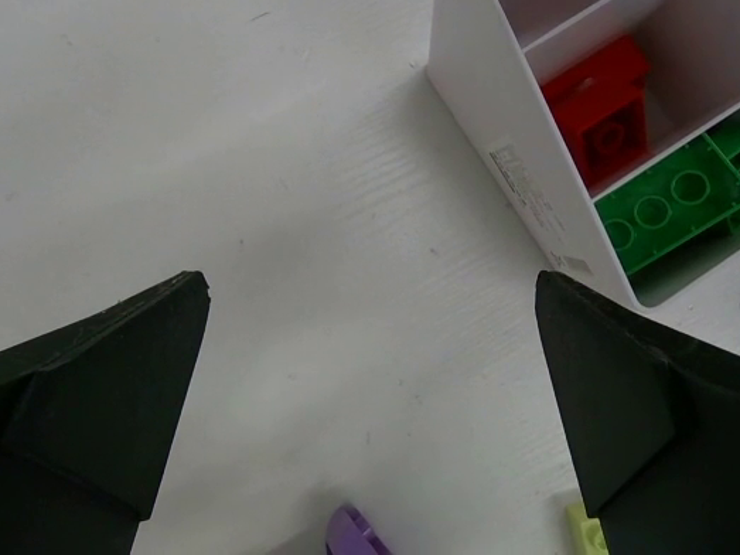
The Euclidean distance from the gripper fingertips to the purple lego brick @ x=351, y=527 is 0.137 meters.
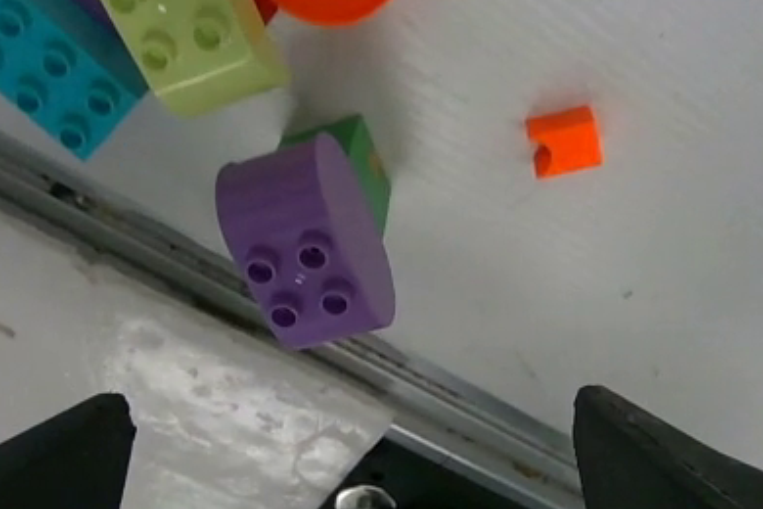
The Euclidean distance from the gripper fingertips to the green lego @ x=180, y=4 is 0.117 meters.
